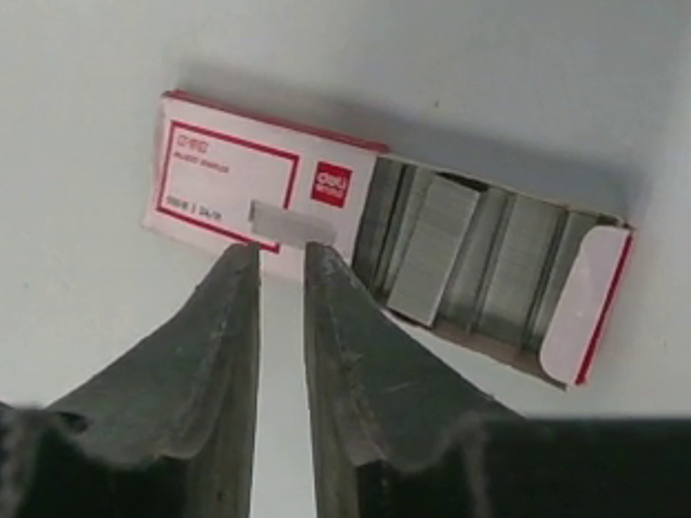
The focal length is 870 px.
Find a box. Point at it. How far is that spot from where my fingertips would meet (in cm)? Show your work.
Where the fingertips would meet: pixel (280, 266), depth ≈ 14.9 cm
Box: pixel (501, 271), depth ≈ 20.1 cm
Forward = object depth - fingertip depth = 20.1 - 14.9 = 5.2 cm
Right of the fingertips ≈ 5.1 cm
Down from the fingertips ≈ 0.7 cm
Straight-line distance = √(forward² + right² + down²) = √(5.2² + 5.1² + 0.7²) = 7.3 cm
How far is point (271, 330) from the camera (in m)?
0.236
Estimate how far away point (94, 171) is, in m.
0.266
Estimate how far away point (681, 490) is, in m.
0.033
